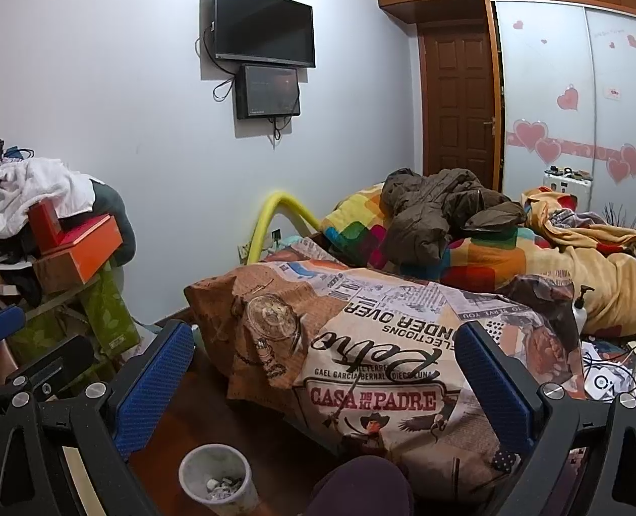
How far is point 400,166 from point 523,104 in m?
1.404

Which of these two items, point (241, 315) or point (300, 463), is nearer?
point (241, 315)

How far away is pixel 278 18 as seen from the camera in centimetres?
132.9

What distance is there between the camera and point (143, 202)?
1.196 metres

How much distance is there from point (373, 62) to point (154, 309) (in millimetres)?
2430

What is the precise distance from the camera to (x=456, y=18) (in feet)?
7.036

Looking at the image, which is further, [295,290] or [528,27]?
[528,27]

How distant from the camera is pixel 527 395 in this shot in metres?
0.065

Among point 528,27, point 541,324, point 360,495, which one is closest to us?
point 360,495

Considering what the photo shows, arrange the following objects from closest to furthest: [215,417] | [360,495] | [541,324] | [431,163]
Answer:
[360,495], [541,324], [215,417], [431,163]

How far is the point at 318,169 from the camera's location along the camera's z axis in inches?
79.29

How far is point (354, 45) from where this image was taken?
6.491ft

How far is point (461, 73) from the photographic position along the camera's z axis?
243.6cm

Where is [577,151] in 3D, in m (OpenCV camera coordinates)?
(1.917, -0.744, 1.595)

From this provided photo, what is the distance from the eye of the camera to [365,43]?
2071 mm

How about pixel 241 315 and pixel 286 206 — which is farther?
pixel 286 206

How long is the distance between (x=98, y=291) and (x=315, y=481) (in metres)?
0.819

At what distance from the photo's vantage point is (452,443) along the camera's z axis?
0.438 metres

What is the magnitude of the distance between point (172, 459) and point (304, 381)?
62.1 cm

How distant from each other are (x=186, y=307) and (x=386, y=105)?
7.530ft

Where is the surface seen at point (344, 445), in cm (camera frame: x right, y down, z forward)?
(5.3, 38.5, 55.3)

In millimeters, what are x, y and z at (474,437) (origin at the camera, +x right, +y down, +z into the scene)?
(267, 316, 423)

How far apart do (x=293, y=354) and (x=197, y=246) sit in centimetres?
100.2
